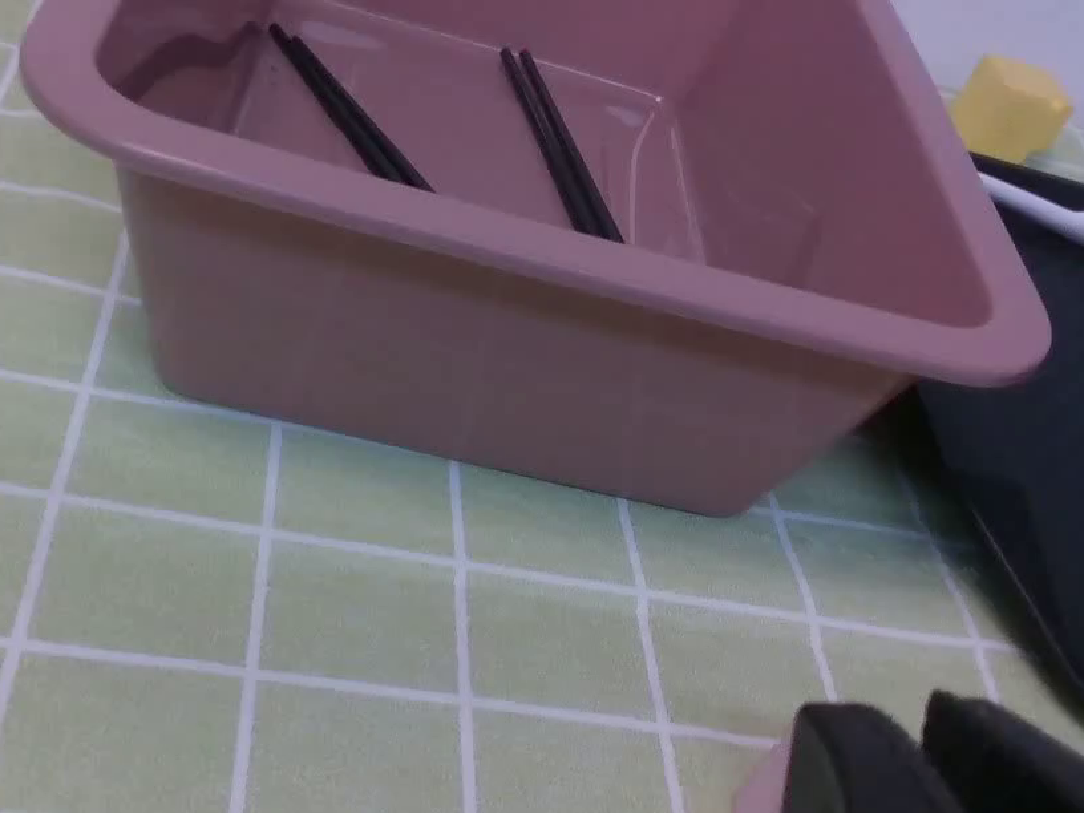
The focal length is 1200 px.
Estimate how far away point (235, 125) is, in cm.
40.5
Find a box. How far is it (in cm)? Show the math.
Pixel: (509, 360)
Edge pixels: (134, 257), (1019, 257)
Apparent size = 1019 − 134 = 885 px
Real size ≈ 21.2 cm
Distance = focal length × real size ÷ apparent size = 1200 × 21.2 ÷ 885 = 28.7 cm
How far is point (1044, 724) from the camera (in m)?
0.315
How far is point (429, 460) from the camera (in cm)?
32.0
